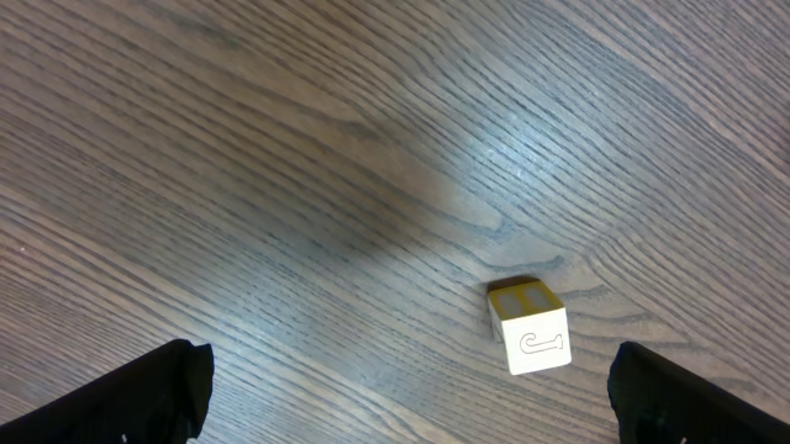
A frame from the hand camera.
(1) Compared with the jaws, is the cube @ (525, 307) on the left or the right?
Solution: right
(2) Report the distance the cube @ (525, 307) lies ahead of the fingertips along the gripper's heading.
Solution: 80 millimetres
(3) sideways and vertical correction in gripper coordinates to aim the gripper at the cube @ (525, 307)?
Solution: right 61 millimetres, down 46 millimetres
